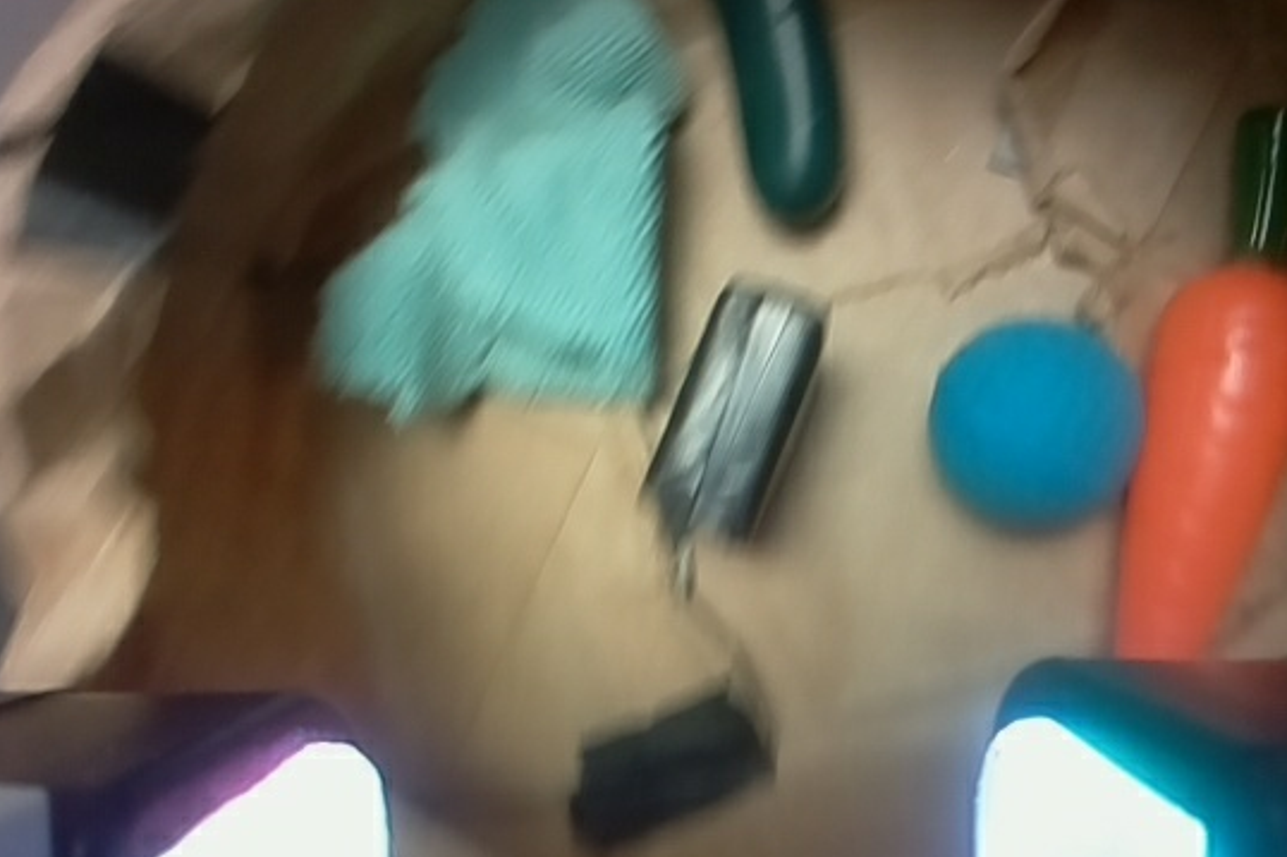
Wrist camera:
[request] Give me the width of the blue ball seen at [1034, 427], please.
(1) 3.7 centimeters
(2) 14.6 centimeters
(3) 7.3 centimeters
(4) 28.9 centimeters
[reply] 1
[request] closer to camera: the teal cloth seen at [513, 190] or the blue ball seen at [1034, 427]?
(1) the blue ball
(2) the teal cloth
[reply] 1
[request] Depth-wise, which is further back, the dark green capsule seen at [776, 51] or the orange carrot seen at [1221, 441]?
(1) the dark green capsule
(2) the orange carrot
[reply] 1
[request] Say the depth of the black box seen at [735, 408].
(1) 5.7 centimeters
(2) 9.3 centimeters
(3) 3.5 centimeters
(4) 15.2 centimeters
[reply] 4
